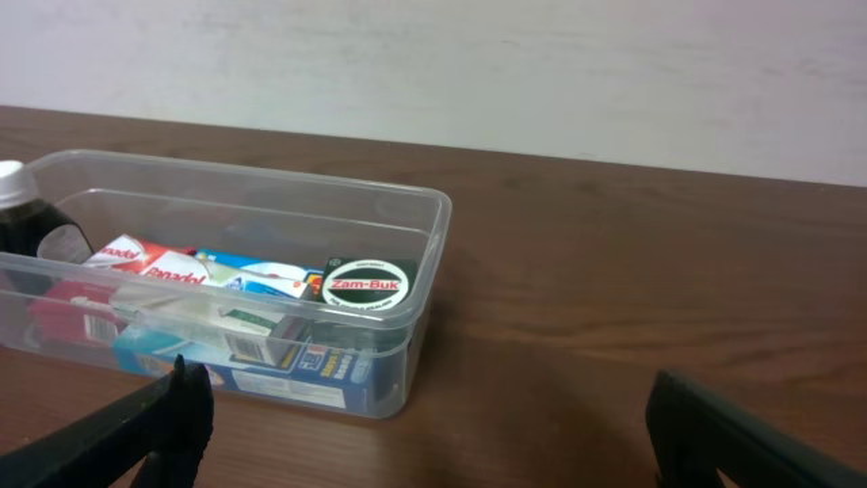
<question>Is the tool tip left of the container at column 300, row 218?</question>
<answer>No</answer>
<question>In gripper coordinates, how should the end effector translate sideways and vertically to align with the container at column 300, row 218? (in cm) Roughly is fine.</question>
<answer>10 centimeters left and 6 centimeters down</answer>
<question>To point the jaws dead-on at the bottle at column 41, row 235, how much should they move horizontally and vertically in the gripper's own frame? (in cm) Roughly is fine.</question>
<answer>27 centimeters left and 5 centimeters down</answer>
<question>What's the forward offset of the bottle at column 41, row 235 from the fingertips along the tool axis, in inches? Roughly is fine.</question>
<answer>8 inches</answer>
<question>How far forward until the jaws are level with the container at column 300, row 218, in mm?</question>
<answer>252 millimeters</answer>
